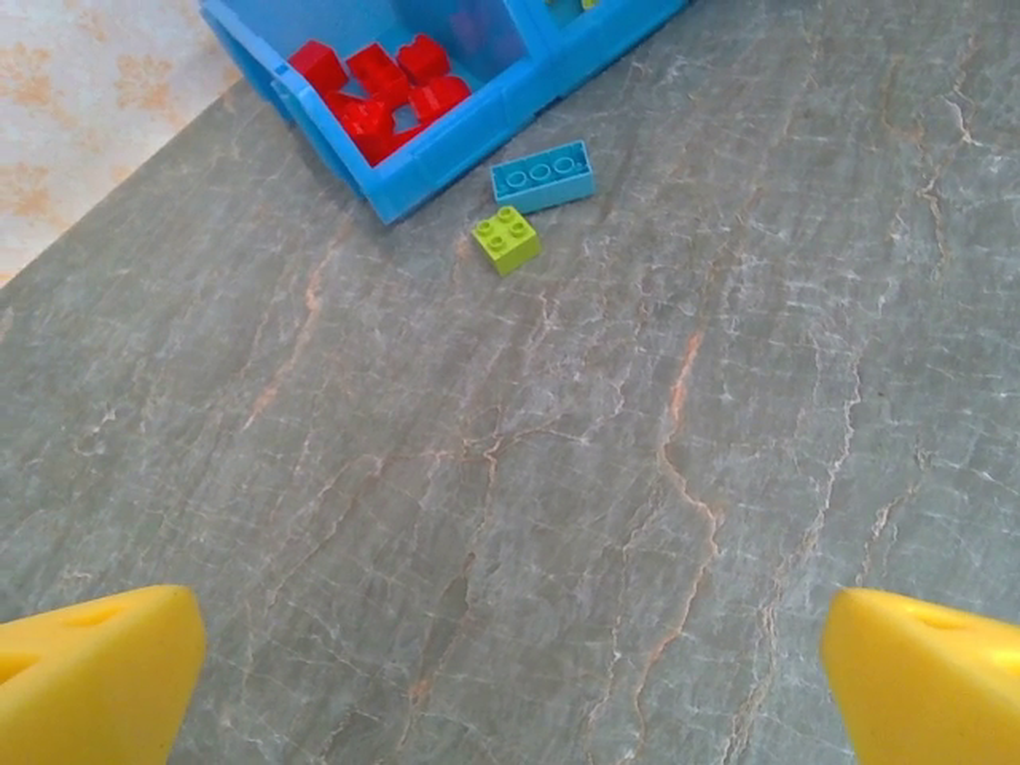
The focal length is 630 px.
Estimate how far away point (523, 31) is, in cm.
39.6
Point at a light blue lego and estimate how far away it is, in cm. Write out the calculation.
Location: (547, 179)
Endpoints: (494, 194), (590, 166)
Apparent span = sqrt((590 - 494)^2 + (194 - 166)^2) = 100 px
Real span ≈ 6.6 cm
Depth = focal length * real span / apparent span = 630 * 6.6 / 100 = 41.6 cm
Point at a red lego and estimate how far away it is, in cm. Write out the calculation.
Location: (423, 59)
Endpoints: (407, 72), (440, 47)
Apparent span = sqrt((440 - 407)^2 + (72 - 47)^2) = 41 px
Real span ≈ 3.3 cm
Depth = focal length * real span / apparent span = 630 * 3.3 / 41 = 50.7 cm
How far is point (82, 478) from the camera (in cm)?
41.9
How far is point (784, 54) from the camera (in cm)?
43.0
